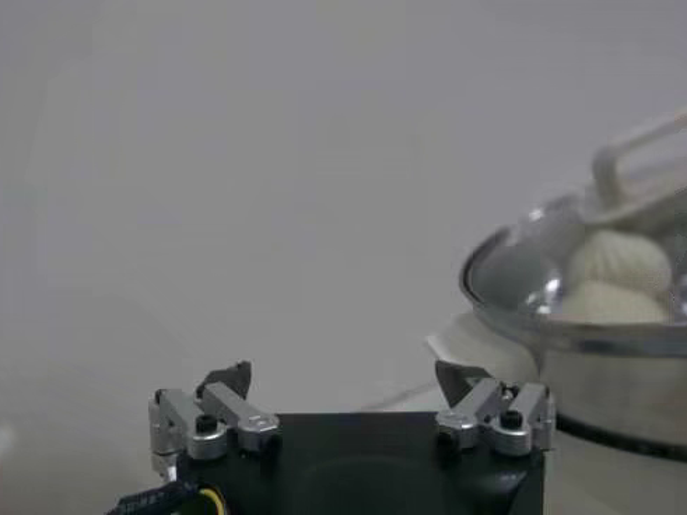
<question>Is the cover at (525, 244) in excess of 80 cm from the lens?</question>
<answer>No</answer>
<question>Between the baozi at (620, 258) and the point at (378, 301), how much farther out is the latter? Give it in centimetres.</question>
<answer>Close to 25.5 cm.</answer>
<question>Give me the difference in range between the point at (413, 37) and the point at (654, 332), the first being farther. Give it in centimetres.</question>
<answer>The point at (413, 37) sits 35.7 cm further back.</answer>
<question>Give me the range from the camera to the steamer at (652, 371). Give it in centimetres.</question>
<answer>It's about 21.6 cm away.</answer>
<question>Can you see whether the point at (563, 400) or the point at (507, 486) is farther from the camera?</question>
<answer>The point at (563, 400) is the more distant one.</answer>
